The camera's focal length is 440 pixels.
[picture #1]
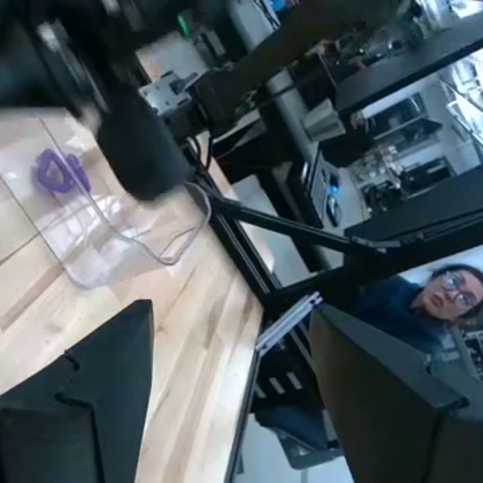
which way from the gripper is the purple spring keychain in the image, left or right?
left
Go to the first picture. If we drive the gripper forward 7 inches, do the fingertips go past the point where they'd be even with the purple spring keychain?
no
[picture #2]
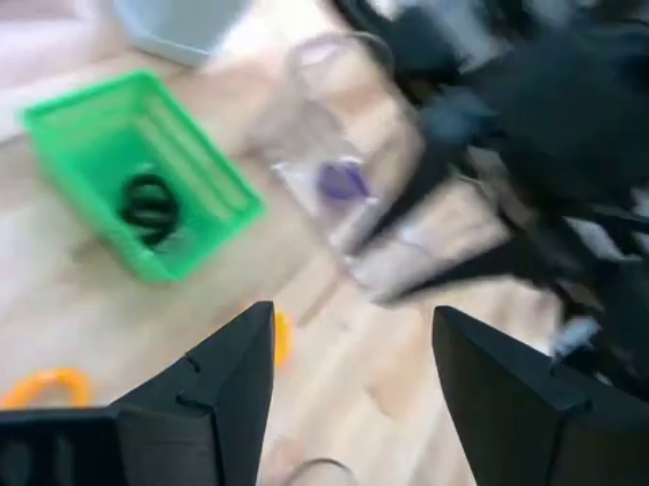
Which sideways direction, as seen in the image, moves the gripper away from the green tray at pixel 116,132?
right
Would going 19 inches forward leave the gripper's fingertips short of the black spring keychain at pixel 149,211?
no
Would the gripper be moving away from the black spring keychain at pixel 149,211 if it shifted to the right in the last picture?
yes
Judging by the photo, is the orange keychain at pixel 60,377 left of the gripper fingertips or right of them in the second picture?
left
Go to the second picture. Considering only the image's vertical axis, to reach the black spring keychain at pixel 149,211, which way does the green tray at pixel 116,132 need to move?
down
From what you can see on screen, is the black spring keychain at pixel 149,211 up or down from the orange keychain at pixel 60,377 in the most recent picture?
up
